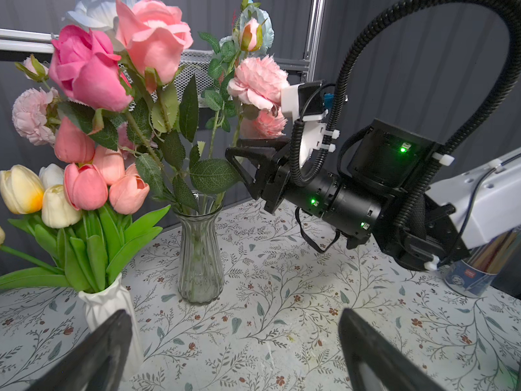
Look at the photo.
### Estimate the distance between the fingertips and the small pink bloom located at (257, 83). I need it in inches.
8.9 inches

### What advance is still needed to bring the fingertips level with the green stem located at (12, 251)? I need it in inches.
4.0 inches

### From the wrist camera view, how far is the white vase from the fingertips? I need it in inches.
10.3 inches

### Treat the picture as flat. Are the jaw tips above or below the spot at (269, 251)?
below

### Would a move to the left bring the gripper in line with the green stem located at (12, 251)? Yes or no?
yes

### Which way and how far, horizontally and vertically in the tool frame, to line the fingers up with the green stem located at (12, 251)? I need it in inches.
8.3 inches to the left and 2.0 inches down

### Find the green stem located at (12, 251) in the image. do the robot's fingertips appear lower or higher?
lower

